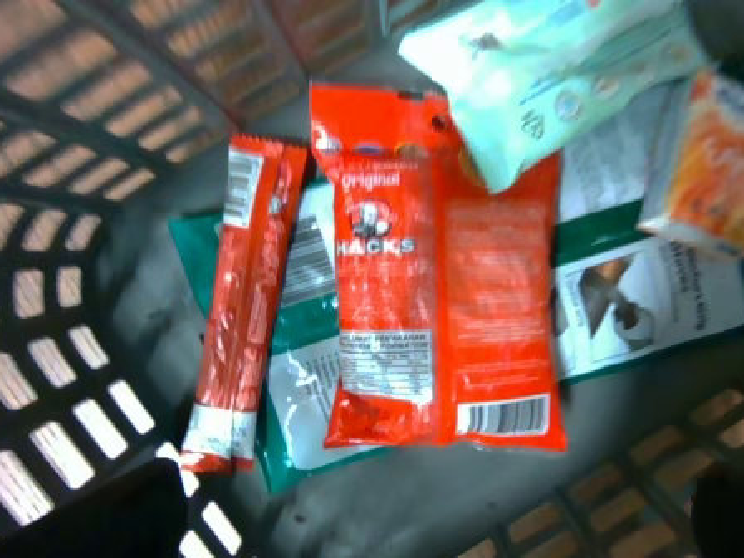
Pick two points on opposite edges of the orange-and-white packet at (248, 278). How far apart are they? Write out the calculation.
Real size ≈ 15.5 cm
Endpoints: (219, 471), (270, 139)
Apparent size = sqrt((270 - 219)^2 + (471 - 139)^2) = 336 px
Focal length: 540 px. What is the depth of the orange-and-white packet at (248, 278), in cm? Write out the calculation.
Depth = focal length * real size / apparent size = 540 * 15.5 / 336 = 24.9 cm
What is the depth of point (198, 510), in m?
0.243
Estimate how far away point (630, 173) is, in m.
0.261
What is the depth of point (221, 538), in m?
0.246
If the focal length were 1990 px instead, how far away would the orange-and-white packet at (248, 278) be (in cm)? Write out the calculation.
Depth = focal length * real size / apparent size = 1990 * 15.5 / 336 = 91.8 cm
